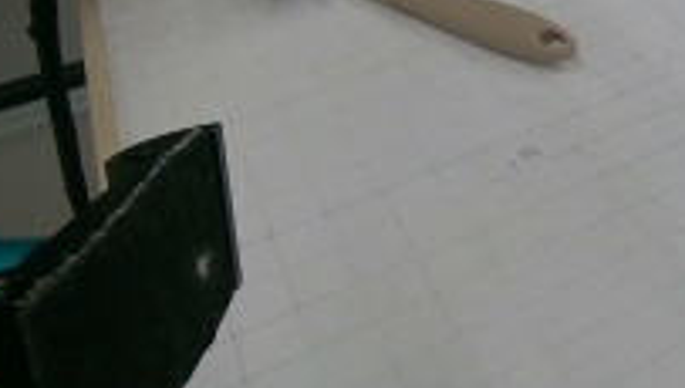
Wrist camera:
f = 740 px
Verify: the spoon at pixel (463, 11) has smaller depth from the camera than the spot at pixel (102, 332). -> No
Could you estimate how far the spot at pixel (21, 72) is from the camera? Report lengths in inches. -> Approximately 65.5 inches
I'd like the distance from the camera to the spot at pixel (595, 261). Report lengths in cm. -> Approximately 26.1 centimeters
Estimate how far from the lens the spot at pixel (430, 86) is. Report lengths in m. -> Approximately 0.349 meters
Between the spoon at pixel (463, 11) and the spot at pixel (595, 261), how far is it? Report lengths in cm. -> Approximately 15.6 centimeters
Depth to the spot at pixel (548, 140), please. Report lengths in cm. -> Approximately 30.8 centimeters
